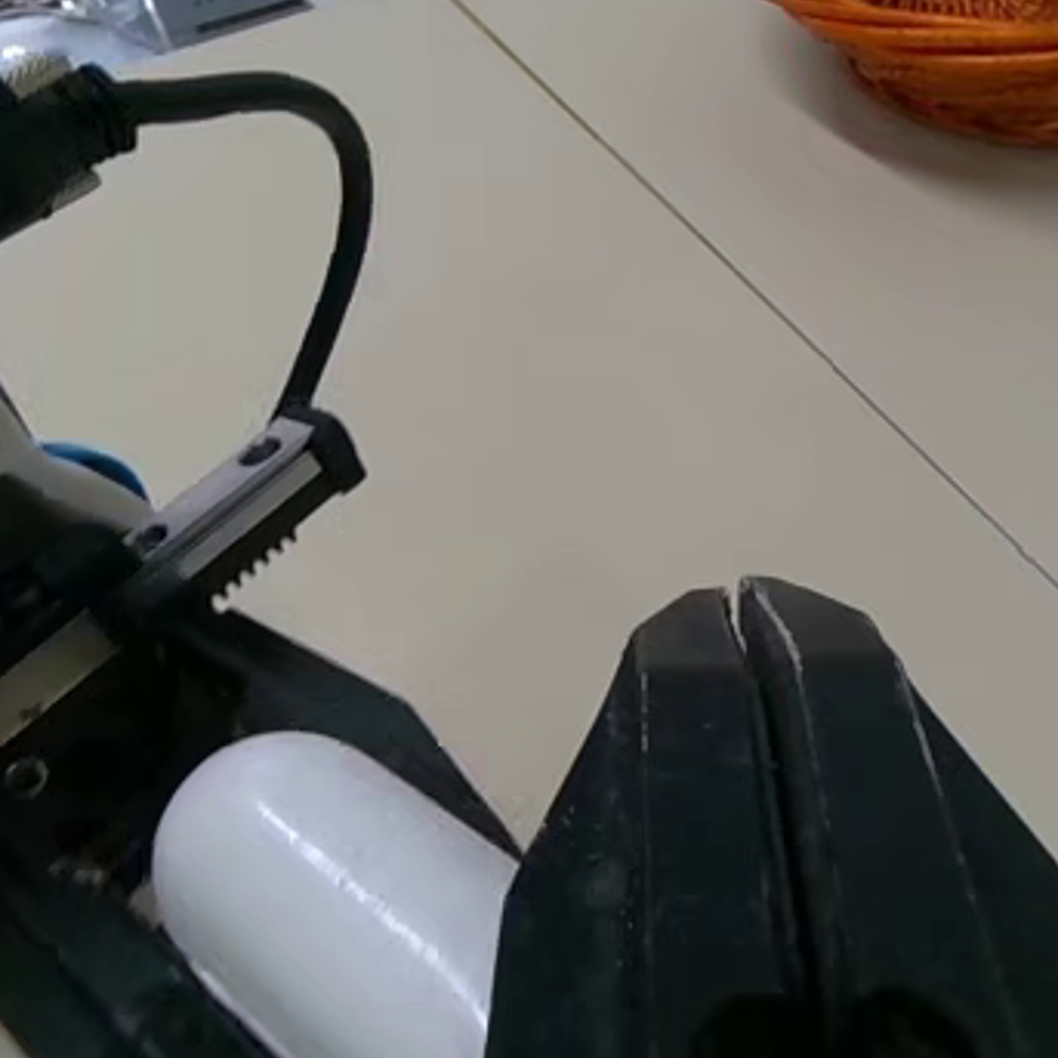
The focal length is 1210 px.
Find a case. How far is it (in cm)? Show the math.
Pixel: (331, 886)
Endpoints: (276, 1051), (489, 846)
Size in the image = sqrt((489 - 276)^2 + (1051 - 846)^2) = 296 px
Real size ≈ 2.3 cm
Depth = focal length * real size / size in the image = 1210 * 2.3 / 296 = 9.4 cm
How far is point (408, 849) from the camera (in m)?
0.098
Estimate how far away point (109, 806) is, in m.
0.148
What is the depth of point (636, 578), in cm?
33.7
